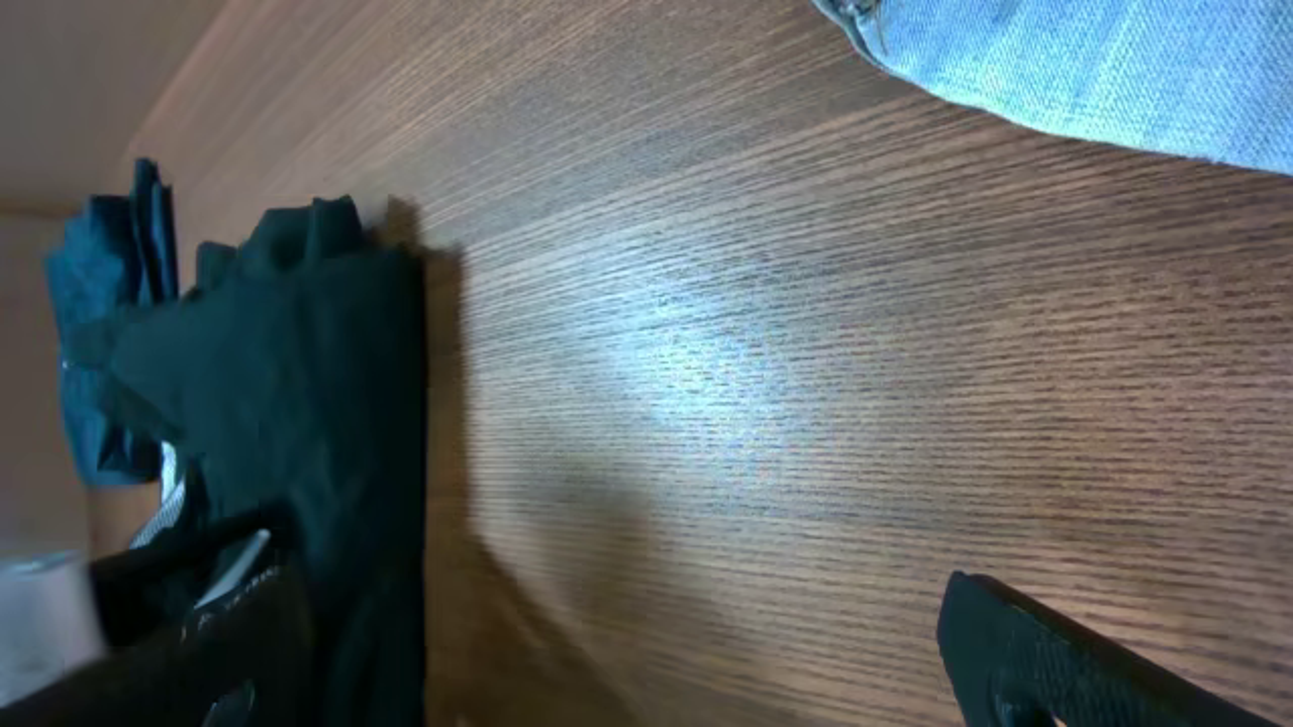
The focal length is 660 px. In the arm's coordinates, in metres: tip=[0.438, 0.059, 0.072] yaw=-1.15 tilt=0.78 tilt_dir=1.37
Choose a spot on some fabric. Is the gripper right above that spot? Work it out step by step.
Fabric: at (1142, 73)
Spot straight below the gripper: (856, 505)
Gap right in the picture: about 0.055 m
Gap up in the picture: about 0.085 m
Picture right, in the arm's axes = (cos(yaw), sin(yaw)) = (cos(-1.15), sin(-1.15)) = (0.408, -0.913)
Picture up, in the arm's axes = (-sin(yaw), cos(yaw)) = (0.913, 0.408)
Move = gap right * picture right + gap up * picture up = 0.055 * (0.408, -0.913) + 0.085 * (0.913, 0.408) = (0.100, -0.016) m
New position = tip + move = (0.438, 0.059) + (0.100, -0.016) = (0.538, 0.043) m
Distance to move = sqrt(0.100^2 + (-0.016)^2) = 0.101 m
Lined up (within 0.02 m)? 0.101 >= 0.02, so no
